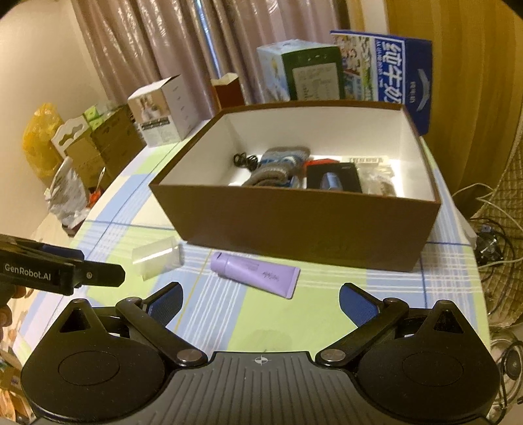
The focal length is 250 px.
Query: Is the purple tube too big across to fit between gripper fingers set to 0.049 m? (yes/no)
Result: no
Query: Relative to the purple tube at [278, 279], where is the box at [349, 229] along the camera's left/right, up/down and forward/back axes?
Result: 0.069 m to the right; 0.061 m up; 0.051 m back
